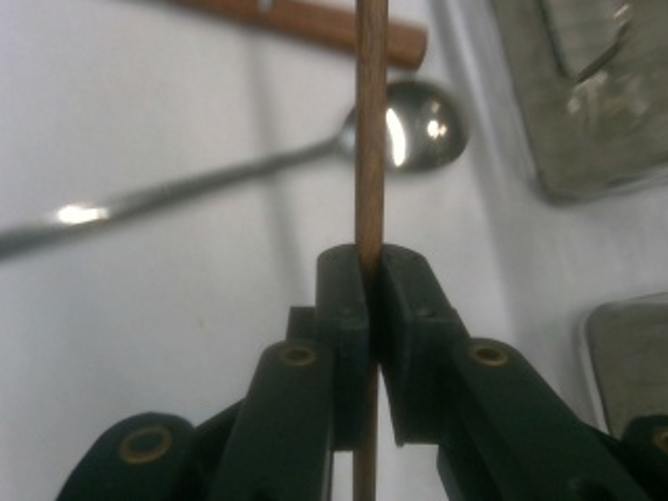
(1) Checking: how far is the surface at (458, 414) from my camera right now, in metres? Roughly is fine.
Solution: 0.07 m
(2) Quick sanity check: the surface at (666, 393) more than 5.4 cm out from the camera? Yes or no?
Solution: Yes
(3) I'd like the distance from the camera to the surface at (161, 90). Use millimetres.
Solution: 167 mm
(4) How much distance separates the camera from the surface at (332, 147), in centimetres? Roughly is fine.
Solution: 17 cm
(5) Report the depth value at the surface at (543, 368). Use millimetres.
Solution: 167 mm
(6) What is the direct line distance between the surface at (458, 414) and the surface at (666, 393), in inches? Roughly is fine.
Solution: 4 in
